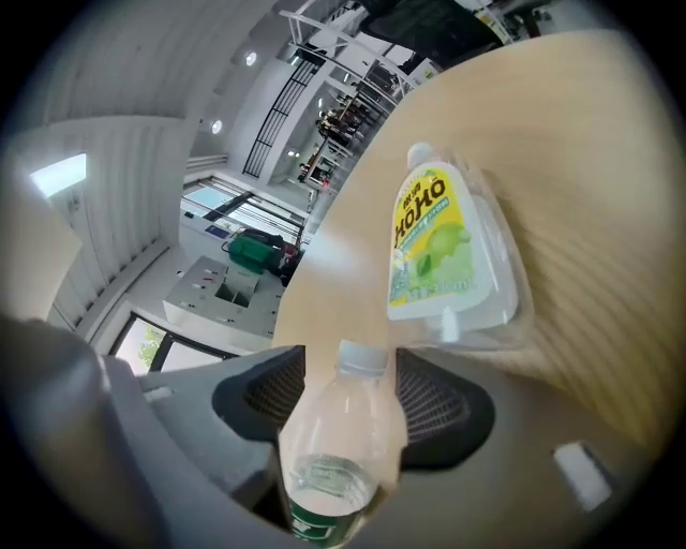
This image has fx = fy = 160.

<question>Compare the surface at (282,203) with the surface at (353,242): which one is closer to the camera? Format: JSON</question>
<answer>{"value": "surface at (353,242)"}</answer>
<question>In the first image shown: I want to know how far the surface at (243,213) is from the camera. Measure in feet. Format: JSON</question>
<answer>{"value_ft": 13.0}</answer>
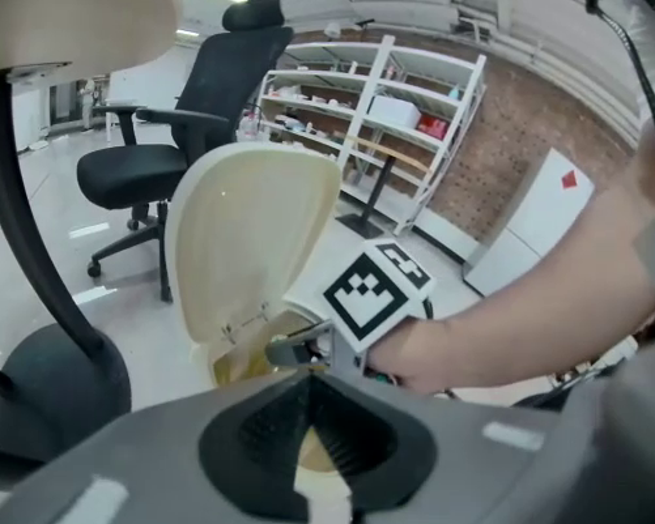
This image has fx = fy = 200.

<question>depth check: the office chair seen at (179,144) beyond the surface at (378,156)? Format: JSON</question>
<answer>{"value": false}</answer>
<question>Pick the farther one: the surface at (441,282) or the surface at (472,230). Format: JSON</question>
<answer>{"value": "surface at (472,230)"}</answer>
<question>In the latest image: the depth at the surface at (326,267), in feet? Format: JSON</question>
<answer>{"value_ft": 3.7}</answer>
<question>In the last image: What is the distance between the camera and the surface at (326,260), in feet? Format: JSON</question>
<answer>{"value_ft": 3.9}</answer>
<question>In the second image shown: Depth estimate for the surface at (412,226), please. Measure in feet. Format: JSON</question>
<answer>{"value_ft": 7.7}</answer>
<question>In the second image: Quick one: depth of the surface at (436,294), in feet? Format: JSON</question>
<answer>{"value_ft": 4.3}</answer>
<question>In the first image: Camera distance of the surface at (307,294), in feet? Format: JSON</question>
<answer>{"value_ft": 1.4}</answer>
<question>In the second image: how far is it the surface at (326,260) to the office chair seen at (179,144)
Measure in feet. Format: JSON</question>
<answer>{"value_ft": 3.2}</answer>
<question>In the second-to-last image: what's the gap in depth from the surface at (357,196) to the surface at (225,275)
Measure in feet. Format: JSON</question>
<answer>{"value_ft": 4.6}</answer>
